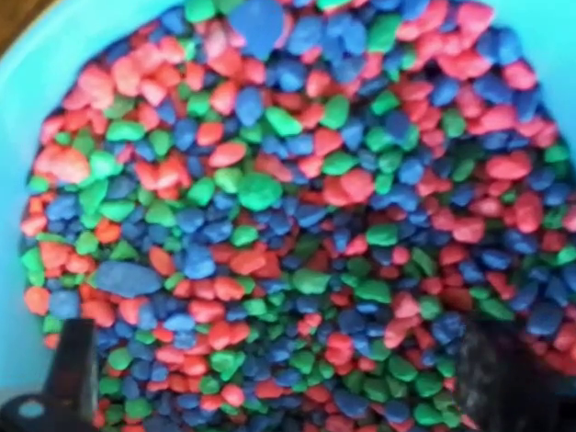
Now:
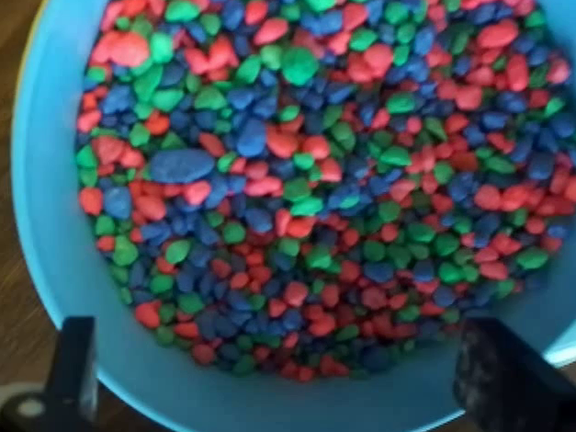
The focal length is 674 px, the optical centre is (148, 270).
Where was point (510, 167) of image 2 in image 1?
[508, 314]
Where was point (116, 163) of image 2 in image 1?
[62, 268]
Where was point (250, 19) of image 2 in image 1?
[203, 141]
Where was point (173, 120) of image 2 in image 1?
[124, 230]
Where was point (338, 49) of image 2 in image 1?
[310, 172]
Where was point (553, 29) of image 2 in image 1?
out of view
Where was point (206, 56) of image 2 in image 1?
[155, 174]
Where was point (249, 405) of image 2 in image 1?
out of view
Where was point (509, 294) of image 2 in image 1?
out of view
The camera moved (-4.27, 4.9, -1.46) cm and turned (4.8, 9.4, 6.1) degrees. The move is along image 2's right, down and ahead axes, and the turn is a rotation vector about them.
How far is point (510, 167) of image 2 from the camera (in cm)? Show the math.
Same point in image 1: (508, 314)
Lens distortion: small
Corrected for the turn = (508, 314) rotated by (-4.8, -9.4, -6.1) degrees = (383, 336)
Shift in y = 336 - 167 = 169 px
Pixels from centre = 336 - 270 = 66 px
Depth = (focal length · move down - pixels from centre · move ahead) / shift = (674 · 4.9 - 66 · (-1.46)) / 169 = (3302.6 - (-96.36)) / 169 = 3398.96 / 169 = 20.1 cm
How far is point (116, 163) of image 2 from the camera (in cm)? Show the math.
Same point in image 1: (62, 268)
Lens distortion: small
Corrected for the turn = (62, 268) rotated by (-4.8, -9.4, -6.1) degrees = (-51, 341)
Shift in y = 341 - 163 = 178 px
Pixels from centre = 341 - 270 = 71 px
Depth = (focal length · move down - pixels from centre · move ahead) / shift = (674 · 4.9 - 71 · (-1.46)) / 178 = (3302.6 - (-103.66)) / 178 = 3406.26 / 178 = 19.1 cm
